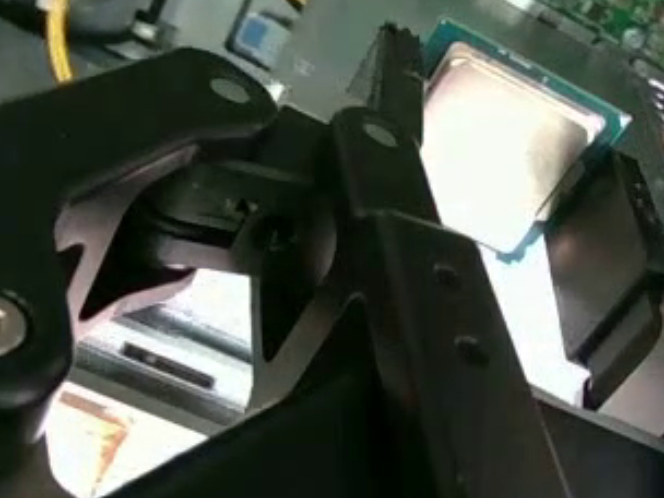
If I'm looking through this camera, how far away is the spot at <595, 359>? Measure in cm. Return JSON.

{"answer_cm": 13.1}

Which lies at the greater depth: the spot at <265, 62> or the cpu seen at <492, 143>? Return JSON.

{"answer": "spot at <265, 62>"}

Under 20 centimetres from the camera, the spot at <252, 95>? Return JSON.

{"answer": true}

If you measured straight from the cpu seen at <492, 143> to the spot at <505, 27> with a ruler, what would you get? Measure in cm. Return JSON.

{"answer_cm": 17.6}

